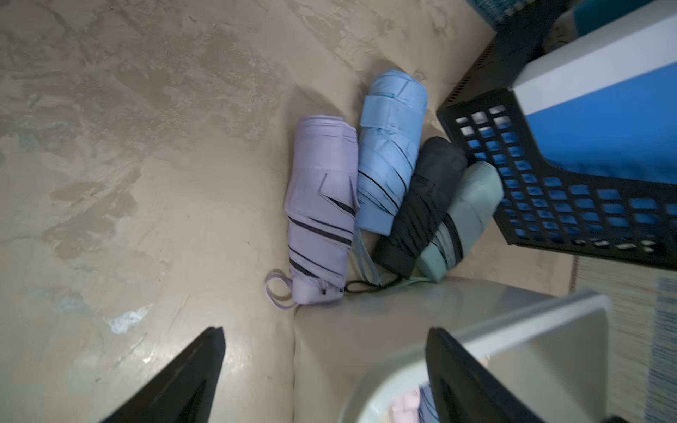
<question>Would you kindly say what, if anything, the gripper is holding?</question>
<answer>Nothing.</answer>
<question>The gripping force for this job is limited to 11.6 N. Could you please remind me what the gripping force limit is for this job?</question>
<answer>11.6 N</answer>
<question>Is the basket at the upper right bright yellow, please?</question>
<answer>No, the basket at the upper right is black.</answer>
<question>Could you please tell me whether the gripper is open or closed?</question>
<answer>It is open.</answer>
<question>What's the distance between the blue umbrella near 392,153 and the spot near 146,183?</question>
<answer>approx 21.2 cm</answer>
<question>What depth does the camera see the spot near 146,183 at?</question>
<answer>The spot near 146,183 sits about 18.3 cm away.</answer>
